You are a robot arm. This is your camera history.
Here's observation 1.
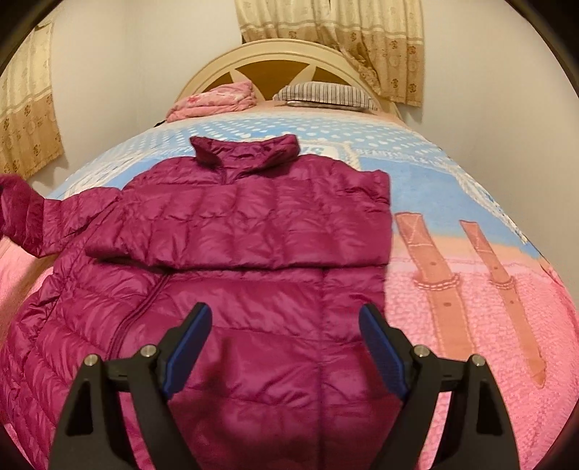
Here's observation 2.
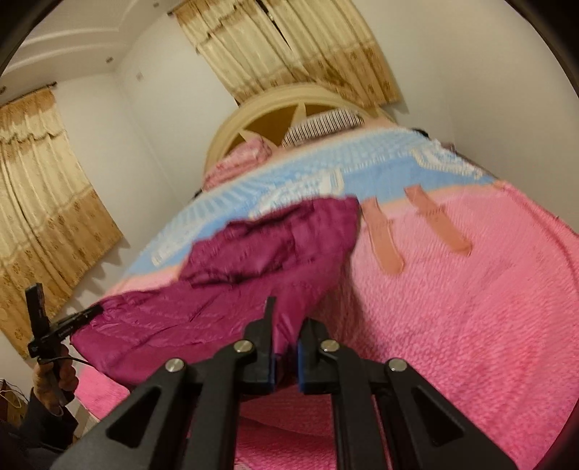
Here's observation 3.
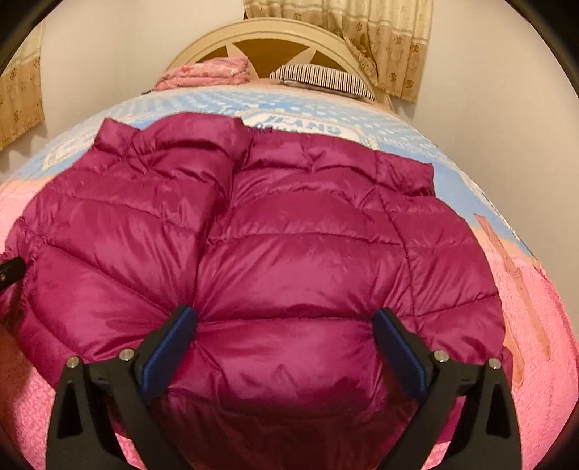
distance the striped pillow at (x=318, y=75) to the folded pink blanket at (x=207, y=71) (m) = 0.665
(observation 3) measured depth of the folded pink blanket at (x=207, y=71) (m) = 0.939
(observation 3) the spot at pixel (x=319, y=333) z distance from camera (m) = 0.097
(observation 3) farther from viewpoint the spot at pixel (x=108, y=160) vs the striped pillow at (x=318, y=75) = striped pillow at (x=318, y=75)
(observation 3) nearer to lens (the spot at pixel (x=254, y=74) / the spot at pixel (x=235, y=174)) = spot at pixel (x=235, y=174)
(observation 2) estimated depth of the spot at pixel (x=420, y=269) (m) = 0.276
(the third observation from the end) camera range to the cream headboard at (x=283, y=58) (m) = 1.188
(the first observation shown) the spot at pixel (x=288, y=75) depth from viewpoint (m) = 1.279
